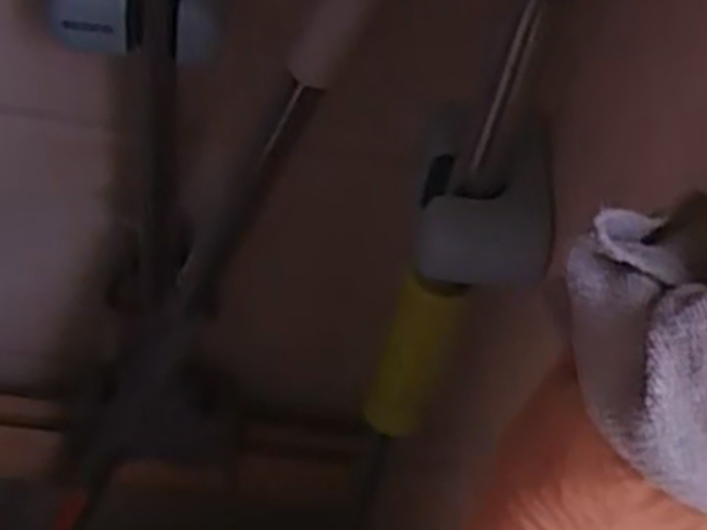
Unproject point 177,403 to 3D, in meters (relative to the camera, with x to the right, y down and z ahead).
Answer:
(-0.149, 0.117, 0.924)

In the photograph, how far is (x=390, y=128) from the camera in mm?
735

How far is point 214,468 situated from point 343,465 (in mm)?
114

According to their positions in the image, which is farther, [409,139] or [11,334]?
[11,334]

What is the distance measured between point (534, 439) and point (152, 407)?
63.2 centimetres

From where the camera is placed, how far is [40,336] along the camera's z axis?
959 millimetres

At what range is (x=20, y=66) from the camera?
0.706 meters

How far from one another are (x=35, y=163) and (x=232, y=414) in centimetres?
30.2

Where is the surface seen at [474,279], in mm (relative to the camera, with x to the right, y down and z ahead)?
(57, 7, 515)

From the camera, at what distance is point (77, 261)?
0.864 m

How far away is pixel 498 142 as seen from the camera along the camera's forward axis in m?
0.496

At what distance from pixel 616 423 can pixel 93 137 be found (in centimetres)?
55.0

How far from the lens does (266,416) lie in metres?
0.989

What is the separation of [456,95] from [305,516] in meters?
0.604

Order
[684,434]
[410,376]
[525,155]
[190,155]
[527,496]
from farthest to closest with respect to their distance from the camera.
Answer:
[190,155]
[410,376]
[525,155]
[527,496]
[684,434]

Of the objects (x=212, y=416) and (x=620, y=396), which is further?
(x=212, y=416)

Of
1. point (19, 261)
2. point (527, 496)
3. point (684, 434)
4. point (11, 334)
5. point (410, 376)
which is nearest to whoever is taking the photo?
point (684, 434)

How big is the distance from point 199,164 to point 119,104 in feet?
0.221

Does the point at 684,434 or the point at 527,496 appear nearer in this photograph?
the point at 684,434

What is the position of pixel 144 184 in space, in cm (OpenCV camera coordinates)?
(-15.0, -5.8, 78.4)

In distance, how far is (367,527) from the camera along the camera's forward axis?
2.878ft

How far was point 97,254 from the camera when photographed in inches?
33.71

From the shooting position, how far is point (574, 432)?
30.8cm
